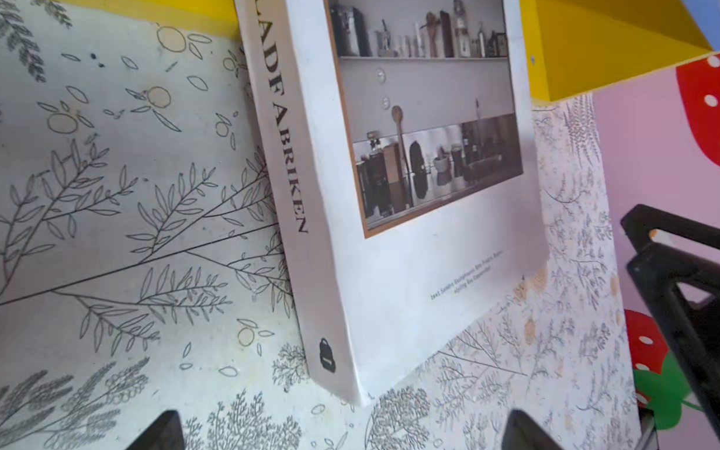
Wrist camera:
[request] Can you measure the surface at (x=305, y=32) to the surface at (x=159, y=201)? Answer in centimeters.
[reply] That's roughly 8.0 cm.
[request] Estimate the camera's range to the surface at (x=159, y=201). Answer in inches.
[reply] About 5.7 in.
